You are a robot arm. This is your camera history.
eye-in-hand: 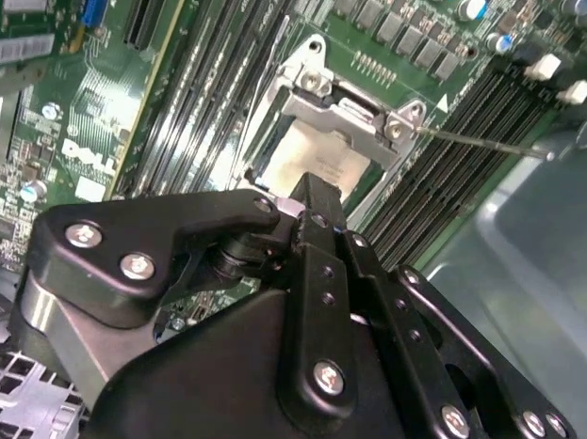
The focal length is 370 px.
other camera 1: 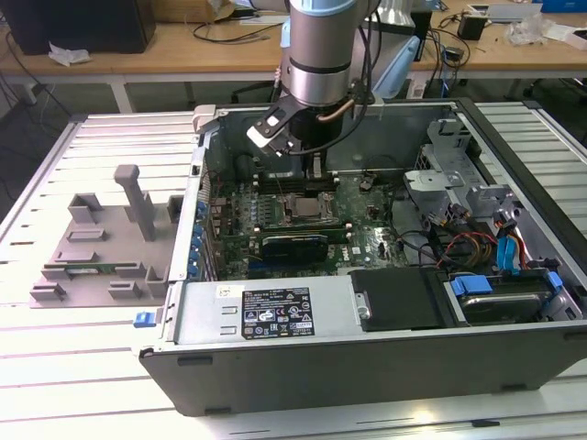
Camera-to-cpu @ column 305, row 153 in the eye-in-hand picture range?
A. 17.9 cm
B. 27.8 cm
A. 17.9 cm
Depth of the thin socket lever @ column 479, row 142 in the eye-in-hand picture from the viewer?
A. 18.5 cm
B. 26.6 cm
A. 18.5 cm
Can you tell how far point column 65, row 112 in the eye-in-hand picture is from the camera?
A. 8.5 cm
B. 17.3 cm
B. 17.3 cm
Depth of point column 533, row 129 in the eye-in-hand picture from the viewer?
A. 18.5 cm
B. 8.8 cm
A. 18.5 cm
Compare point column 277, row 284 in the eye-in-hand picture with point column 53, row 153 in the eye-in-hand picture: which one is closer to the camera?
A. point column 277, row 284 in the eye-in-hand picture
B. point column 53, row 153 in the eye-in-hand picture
A. point column 277, row 284 in the eye-in-hand picture
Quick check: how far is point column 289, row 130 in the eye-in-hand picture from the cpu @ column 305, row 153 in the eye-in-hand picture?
1.4 cm
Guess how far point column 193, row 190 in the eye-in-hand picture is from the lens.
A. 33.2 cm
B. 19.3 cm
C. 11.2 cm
B. 19.3 cm
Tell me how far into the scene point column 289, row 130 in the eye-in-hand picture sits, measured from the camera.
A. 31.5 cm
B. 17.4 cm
B. 17.4 cm
